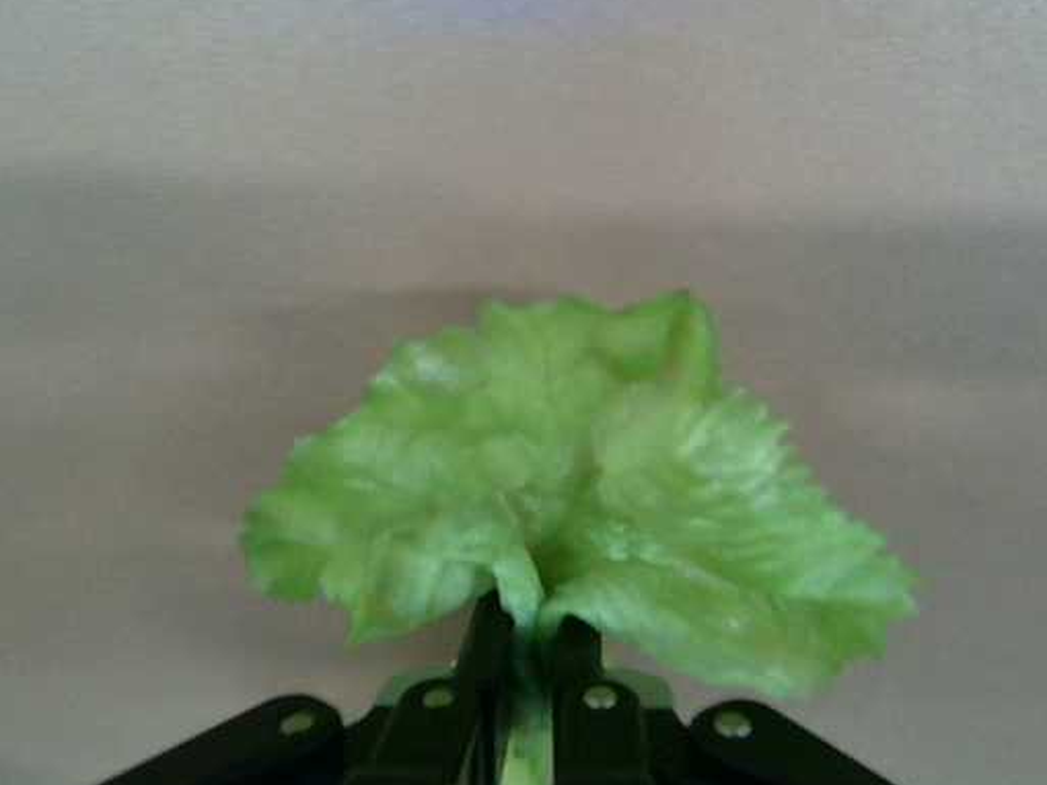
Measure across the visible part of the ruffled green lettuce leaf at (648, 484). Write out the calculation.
Physical size ≈ 9.6 cm
Endpoints: (303, 437), (845, 512)
Size in pixels = √((845 - 303)² + (512 - 437)²) = 547 px
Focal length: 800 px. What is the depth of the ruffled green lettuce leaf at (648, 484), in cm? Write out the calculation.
Depth = focal length · physical size / size in pixels = 800 · 9.6 / 547 = 14.0 cm
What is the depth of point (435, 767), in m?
0.099
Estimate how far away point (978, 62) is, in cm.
14.3
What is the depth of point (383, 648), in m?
0.174
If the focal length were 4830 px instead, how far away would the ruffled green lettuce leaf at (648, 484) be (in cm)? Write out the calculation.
Depth = focal length · physical size / size in pixels = 4830 · 9.6 / 547 = 84.8 cm
